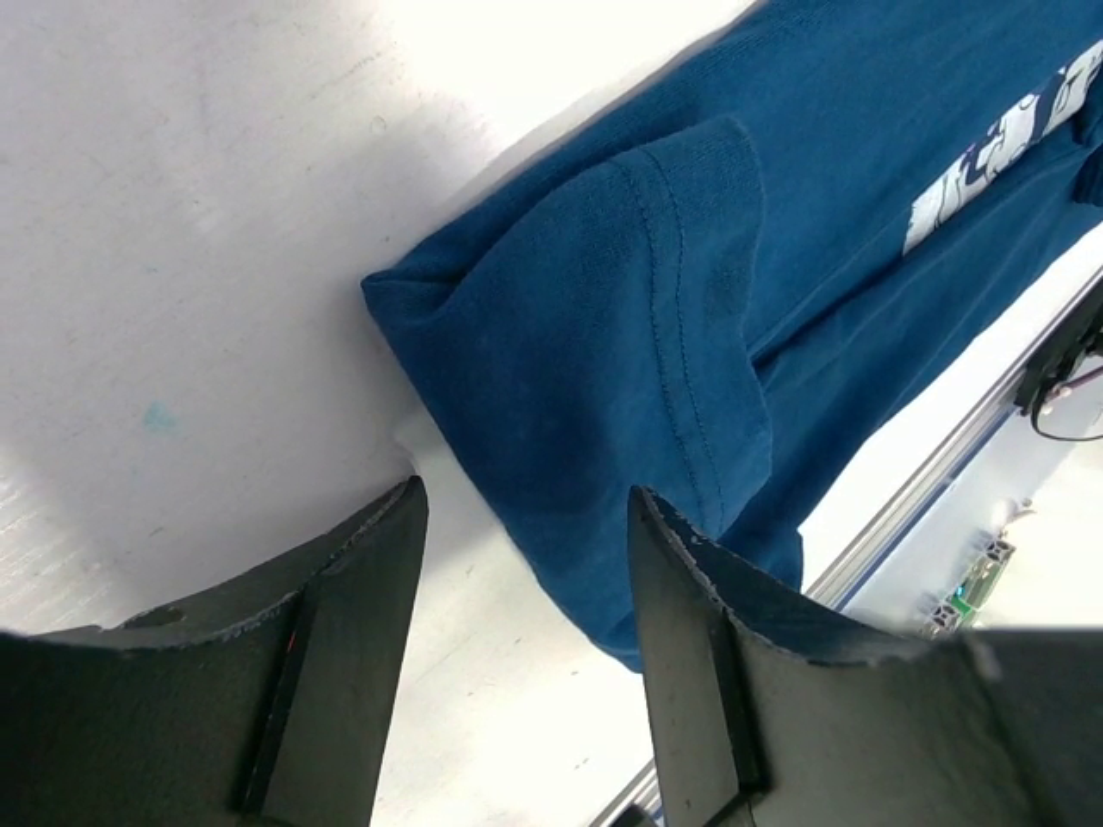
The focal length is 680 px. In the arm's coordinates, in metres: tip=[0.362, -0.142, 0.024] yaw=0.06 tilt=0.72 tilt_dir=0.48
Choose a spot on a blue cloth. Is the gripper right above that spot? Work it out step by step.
Blue cloth: pixel (686, 310)
Going straight down, the gripper lands at: (514, 490)
Gap right in the picture ≈ 0.041 m
Gap up in the picture ≈ 0.036 m
Picture right, in the arm's axes = (cos(yaw), sin(yaw)) = (cos(0.06), sin(0.06)) = (0.998, 0.060)
Picture up, in the arm's axes = (-sin(yaw), cos(yaw)) = (-0.060, 0.998)
Move = gap right × picture right + gap up × picture up = 0.041 × (0.998, 0.060) + 0.036 × (-0.060, 0.998) = (0.039, 0.038) m
New position = tip + move = (0.362, -0.142) + (0.039, 0.038) = (0.401, -0.104) m
Length of the move = √(0.039² + 0.038²) = 0.054 m
Lined up (within 0.02 m)? 0.054 ≥ 0.02, so no
